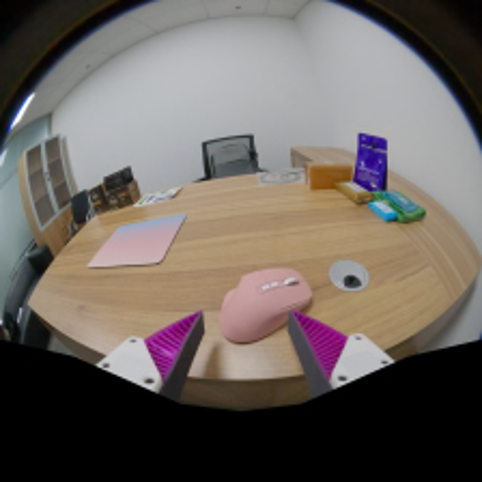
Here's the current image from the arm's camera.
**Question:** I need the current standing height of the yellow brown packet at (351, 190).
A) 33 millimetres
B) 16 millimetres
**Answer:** A) 33 millimetres

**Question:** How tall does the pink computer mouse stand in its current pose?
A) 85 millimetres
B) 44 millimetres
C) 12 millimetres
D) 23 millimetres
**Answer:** B) 44 millimetres

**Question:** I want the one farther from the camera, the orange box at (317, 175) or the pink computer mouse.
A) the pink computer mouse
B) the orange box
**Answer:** B) the orange box

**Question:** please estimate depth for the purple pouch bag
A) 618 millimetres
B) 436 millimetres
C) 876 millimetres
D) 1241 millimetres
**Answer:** B) 436 millimetres

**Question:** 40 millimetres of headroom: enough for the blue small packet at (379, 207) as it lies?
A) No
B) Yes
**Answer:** B) Yes

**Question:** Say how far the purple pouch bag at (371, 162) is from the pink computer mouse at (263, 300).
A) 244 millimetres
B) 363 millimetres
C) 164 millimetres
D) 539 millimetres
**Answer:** D) 539 millimetres

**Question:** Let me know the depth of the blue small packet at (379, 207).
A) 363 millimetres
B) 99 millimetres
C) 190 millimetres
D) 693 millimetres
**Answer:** A) 363 millimetres

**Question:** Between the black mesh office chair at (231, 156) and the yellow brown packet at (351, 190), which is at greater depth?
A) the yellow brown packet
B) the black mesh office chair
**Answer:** B) the black mesh office chair

